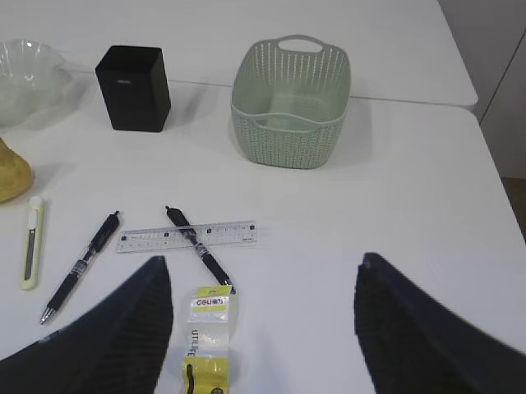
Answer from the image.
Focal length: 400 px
Query: For the ruler @ (152, 240), what's the left/right correction for the gripper (meters)?
Result: left: 0.120
Query: Am I to the right of the yellow utility knife @ (34, 238), meaning I should slide left? Return a boolean.
Result: true
Query: How far must I push the gripper forward so the fingertips line up with the ruler @ (152, 240) (meters)?
Result: 0.302
Query: how far in front of the tool tip is the yellow utility knife @ (34, 238), along the approach
(in meters)
Result: 0.302
